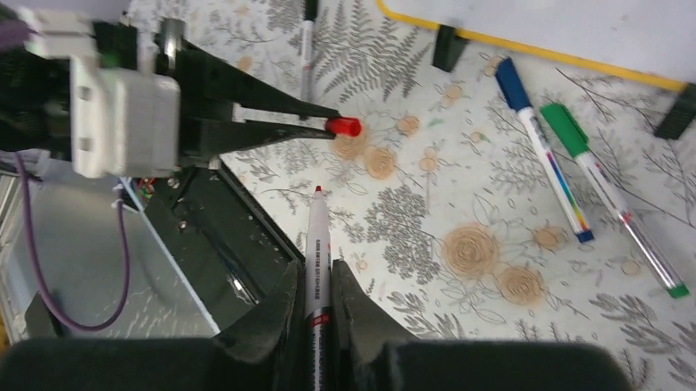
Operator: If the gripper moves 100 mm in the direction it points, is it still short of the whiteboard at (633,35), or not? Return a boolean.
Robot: True
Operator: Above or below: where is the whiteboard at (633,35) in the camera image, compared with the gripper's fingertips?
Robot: Above
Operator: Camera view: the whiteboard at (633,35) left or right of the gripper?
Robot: Right
